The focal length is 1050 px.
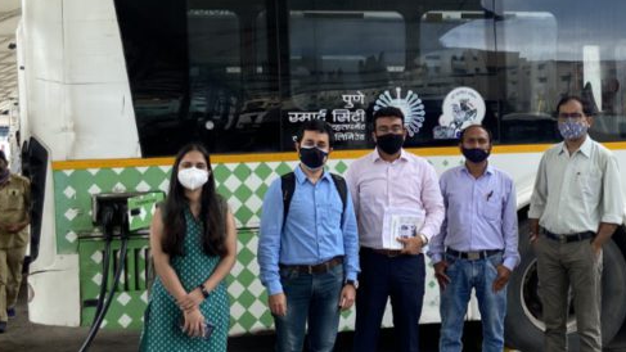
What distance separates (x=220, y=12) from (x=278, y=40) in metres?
0.42

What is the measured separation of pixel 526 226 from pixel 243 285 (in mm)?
2033

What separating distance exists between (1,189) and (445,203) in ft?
17.9

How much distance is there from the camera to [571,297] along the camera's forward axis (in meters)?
7.38

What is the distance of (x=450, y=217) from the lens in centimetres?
621

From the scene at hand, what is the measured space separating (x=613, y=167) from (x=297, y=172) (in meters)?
1.87

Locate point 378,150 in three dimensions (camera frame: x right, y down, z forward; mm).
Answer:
(374, -142, 5949)

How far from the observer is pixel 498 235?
6.20 m

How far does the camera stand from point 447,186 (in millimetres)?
6233

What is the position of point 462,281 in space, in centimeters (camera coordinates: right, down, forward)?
(89, 64, 621)

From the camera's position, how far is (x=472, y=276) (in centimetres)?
618

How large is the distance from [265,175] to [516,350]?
2244 mm

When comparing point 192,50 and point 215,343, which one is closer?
point 215,343

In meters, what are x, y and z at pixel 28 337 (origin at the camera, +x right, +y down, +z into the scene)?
(-2.53, 1.45, 9.76)

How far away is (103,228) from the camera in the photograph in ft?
22.1

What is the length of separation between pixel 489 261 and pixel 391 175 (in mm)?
872

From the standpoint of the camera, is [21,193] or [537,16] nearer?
[537,16]

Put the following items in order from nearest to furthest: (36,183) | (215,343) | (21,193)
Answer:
(215,343) → (36,183) → (21,193)

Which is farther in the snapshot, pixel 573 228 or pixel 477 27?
pixel 477 27

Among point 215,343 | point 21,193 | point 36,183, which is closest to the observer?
point 215,343

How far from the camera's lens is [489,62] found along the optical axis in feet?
24.1

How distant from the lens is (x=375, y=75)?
23.5 feet

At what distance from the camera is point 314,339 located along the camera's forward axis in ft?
18.8
